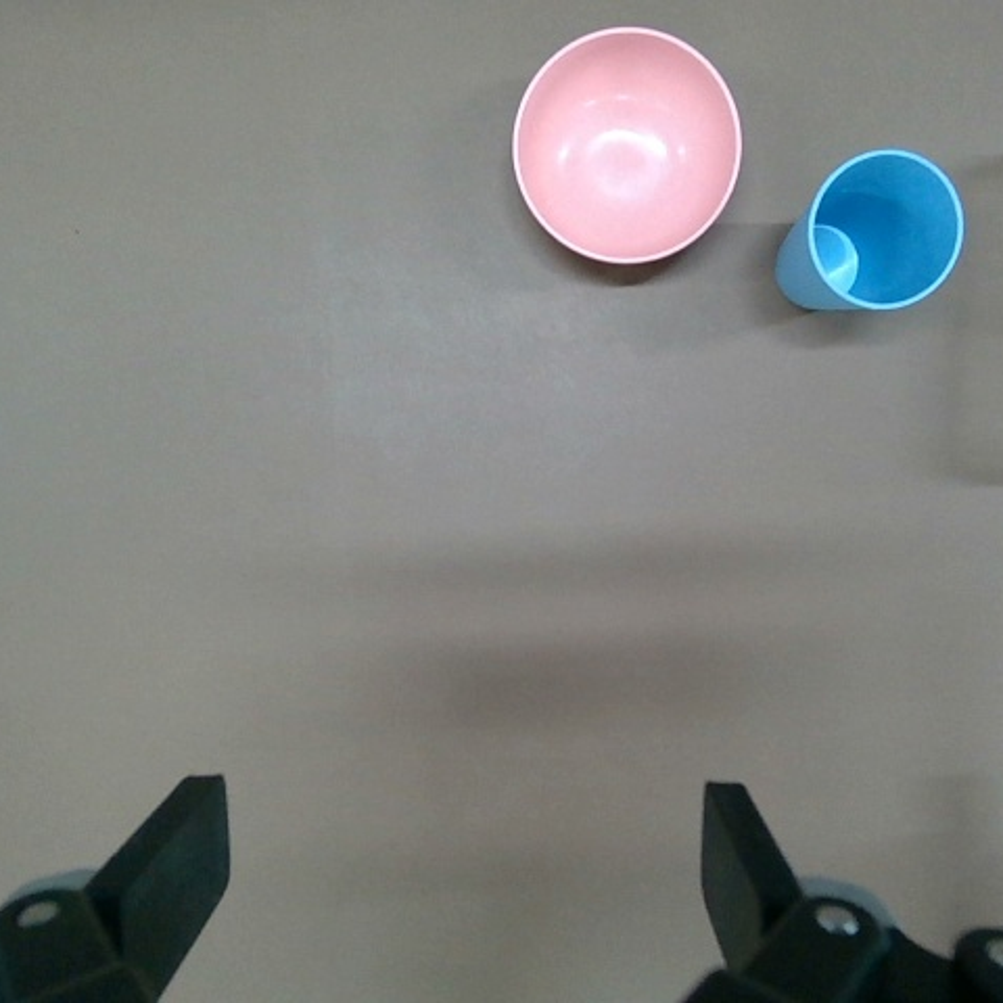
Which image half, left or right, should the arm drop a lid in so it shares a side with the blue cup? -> Right
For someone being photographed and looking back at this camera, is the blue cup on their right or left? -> Left
